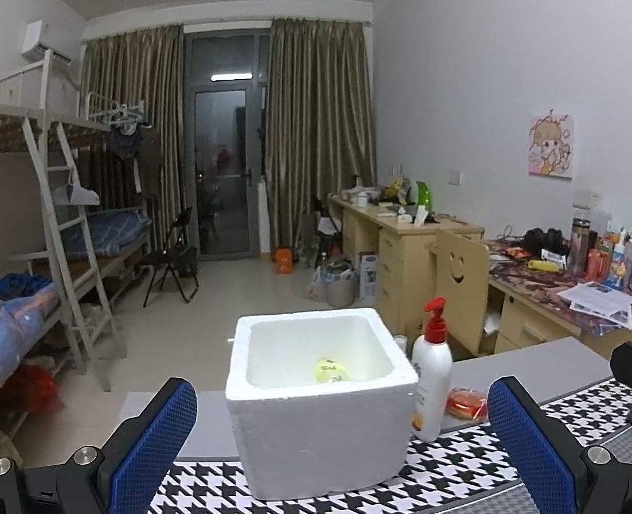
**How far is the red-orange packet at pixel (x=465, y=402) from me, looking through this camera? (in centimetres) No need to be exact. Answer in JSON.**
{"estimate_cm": 45}

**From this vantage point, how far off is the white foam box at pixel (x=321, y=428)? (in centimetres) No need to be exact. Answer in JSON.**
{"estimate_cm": 30}

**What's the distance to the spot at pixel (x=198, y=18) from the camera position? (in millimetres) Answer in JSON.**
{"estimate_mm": 3091}

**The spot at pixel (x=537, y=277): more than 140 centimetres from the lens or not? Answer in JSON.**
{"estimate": false}

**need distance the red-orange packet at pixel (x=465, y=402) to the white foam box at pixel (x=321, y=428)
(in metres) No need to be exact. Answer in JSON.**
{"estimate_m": 0.27}

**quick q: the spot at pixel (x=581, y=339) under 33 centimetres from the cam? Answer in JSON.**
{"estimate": false}

